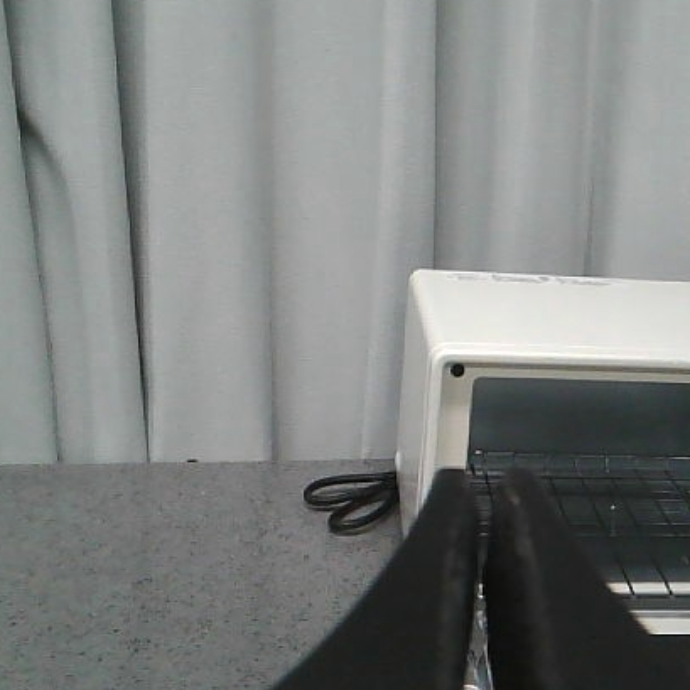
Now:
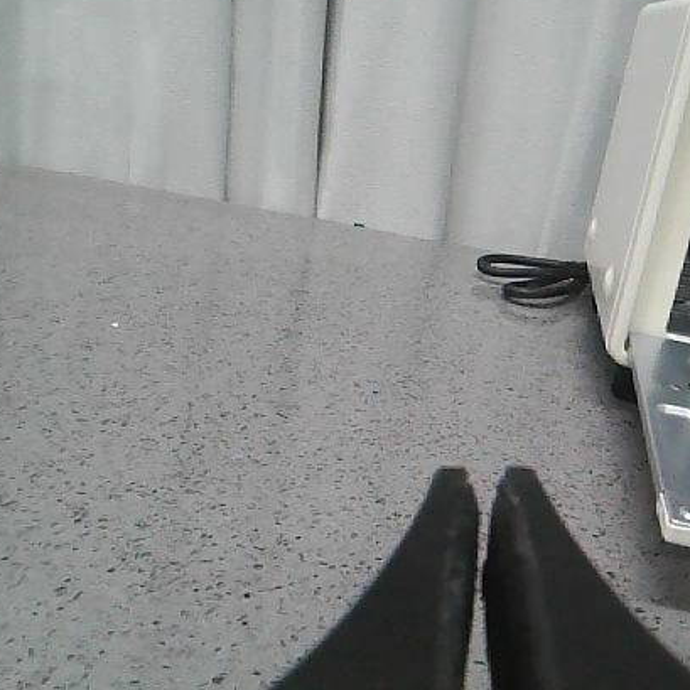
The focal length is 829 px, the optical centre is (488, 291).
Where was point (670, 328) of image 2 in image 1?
hidden
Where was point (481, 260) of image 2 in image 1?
[306, 490]
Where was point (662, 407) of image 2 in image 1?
hidden
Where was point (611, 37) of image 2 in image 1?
[394, 274]
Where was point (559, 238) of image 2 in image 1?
[377, 437]
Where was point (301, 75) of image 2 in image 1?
[117, 343]
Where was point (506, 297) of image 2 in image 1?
[332, 521]
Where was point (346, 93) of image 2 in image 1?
[163, 352]
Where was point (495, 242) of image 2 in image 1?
[322, 448]
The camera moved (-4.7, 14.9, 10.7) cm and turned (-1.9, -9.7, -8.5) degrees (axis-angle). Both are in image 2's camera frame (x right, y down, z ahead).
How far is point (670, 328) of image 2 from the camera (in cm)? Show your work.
Match in image 1: hidden, so can't triangulate
Depth by eye ~ 41.7 cm
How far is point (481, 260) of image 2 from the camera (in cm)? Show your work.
Match in image 1: (306, 490)
Lens distortion: small
Without the rotation = (306, 490) rotated by (1.9, 9.7, 8.5) degrees = (425, 439)
Disparity in y = 439 - 260 = 179 px
Pixels from centre = 439 - 291 = 148 px
Depth = (focal length * move down - pixels from centre * move ahead) / disparity = (829 * 14.9 - 148 * 10.7) / 179 = (12352.1 - 1583.6) / 179 = 10768.5 / 179 = 60.2 cm
